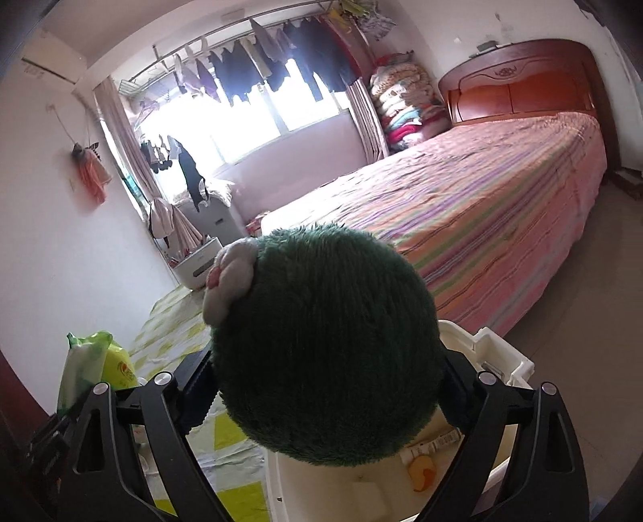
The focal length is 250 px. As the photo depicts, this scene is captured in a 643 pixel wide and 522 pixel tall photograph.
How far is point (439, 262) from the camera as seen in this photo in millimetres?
376

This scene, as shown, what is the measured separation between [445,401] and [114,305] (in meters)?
1.26

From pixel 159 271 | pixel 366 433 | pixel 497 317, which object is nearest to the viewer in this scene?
pixel 366 433

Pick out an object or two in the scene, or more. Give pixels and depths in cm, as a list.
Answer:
- dark green plush toy [325,341]: 6.8 cm

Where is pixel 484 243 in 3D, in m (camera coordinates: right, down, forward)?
(0.303, -0.035, 0.393)

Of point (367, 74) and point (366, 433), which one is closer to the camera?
point (366, 433)

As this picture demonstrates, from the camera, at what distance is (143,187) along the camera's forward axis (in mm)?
1433

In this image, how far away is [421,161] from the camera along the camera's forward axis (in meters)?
0.98

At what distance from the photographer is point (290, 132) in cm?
247.6

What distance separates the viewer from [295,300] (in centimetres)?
7.0

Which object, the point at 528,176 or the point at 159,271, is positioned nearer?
the point at 528,176

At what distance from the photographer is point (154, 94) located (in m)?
1.51

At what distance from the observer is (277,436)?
0.07 m

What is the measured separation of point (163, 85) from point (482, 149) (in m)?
2.70

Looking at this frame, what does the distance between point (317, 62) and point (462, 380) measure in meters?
2.62

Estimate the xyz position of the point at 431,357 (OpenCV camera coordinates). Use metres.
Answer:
(0.036, 0.031, 0.072)

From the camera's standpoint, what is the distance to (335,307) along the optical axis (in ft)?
0.23

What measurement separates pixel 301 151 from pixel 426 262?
8.386 ft
